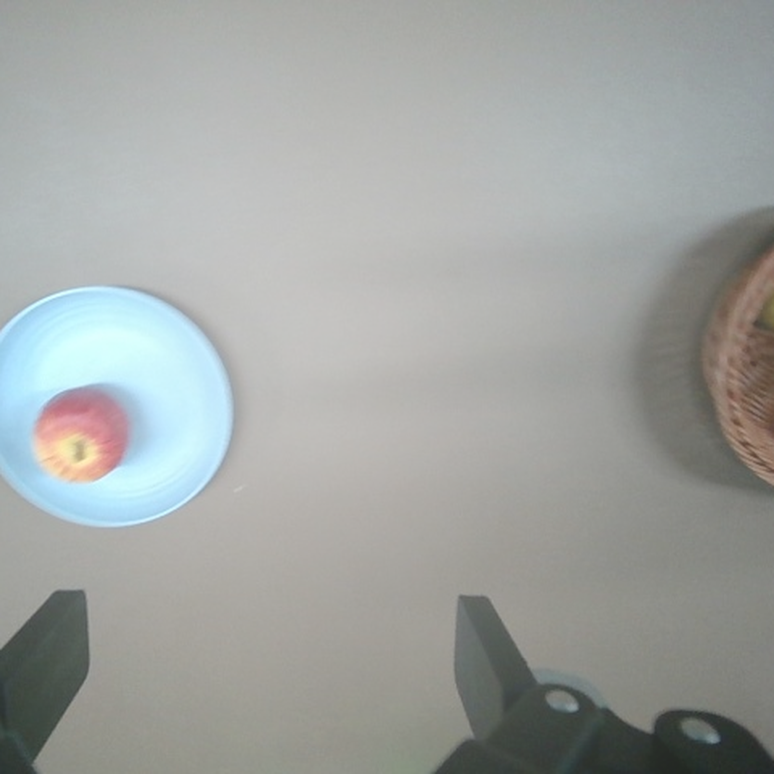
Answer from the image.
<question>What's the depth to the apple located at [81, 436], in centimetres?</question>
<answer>46 cm</answer>
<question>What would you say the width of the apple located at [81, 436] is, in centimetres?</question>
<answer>7 cm</answer>
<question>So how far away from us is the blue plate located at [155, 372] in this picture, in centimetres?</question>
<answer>51 cm</answer>
